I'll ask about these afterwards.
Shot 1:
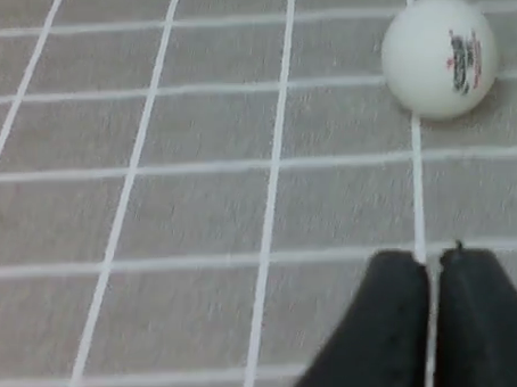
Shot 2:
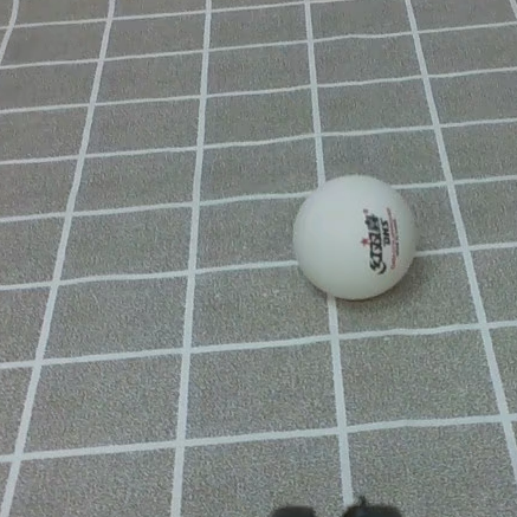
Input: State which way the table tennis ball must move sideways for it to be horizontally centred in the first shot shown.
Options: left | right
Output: left
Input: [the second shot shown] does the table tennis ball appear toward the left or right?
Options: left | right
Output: right
